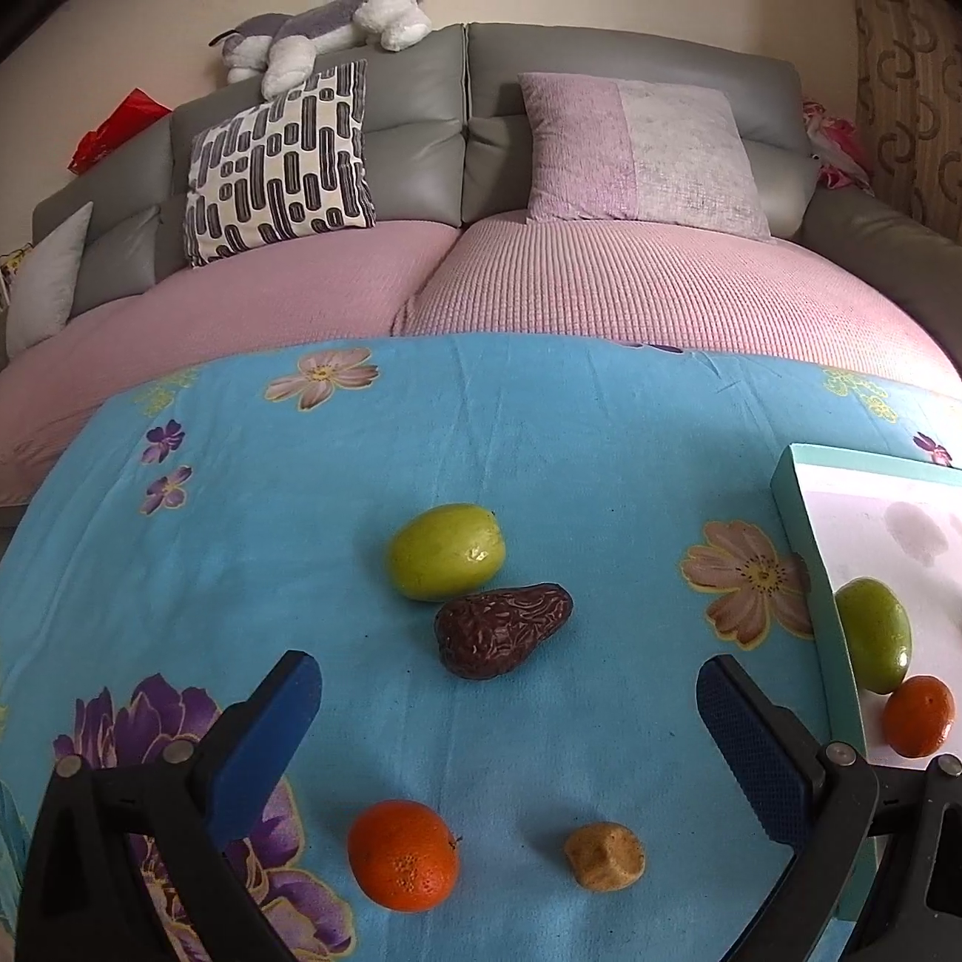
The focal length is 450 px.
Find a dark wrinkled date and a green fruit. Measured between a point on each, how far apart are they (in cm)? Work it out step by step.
Dark wrinkled date: pixel (502, 630), depth ≈ 15.7 cm
Green fruit: pixel (444, 552), depth ≈ 17.6 cm
Difference in the image plane ≈ 3.5 cm
Depth difference = 17.6 − 15.7 = 1.9 cm
Total distance = √(difference in the image plane² + depth difference²) = √(3.5² + 1.9²) = 4.0 cm
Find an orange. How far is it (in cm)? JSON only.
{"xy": [403, 855], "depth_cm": 10.0}
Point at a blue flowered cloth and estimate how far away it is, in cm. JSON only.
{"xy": [261, 563], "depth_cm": 20.3}
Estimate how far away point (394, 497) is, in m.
0.23
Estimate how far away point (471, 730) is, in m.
0.15
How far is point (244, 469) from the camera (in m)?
0.24
